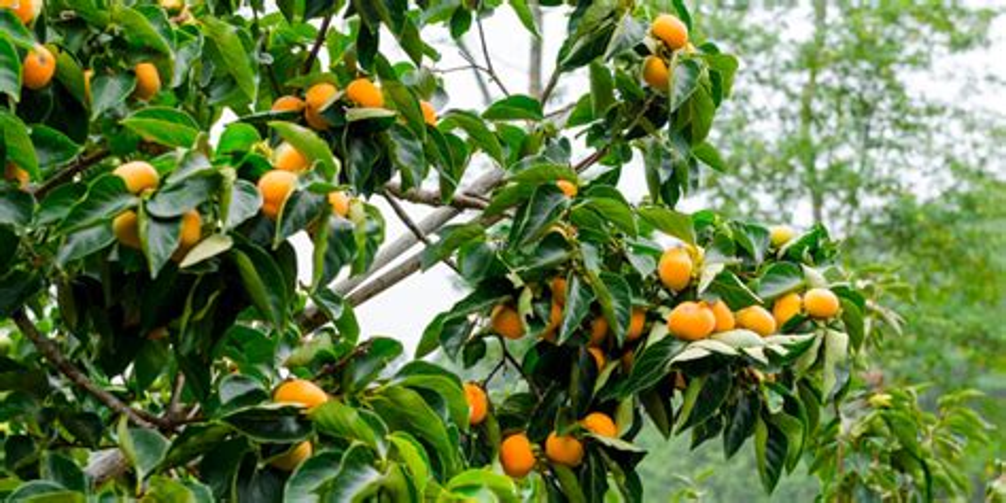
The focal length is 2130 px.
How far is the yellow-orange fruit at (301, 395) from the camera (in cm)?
275.8
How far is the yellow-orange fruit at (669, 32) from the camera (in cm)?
330.0
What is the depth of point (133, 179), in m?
2.610
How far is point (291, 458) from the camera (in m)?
2.710
